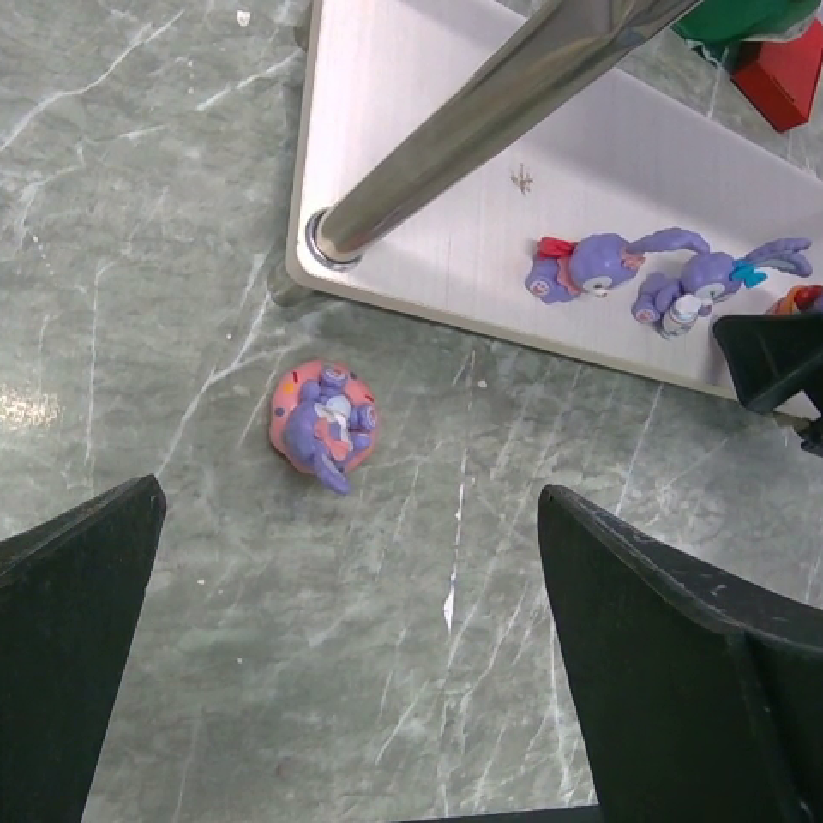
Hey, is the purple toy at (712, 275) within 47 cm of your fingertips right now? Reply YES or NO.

YES

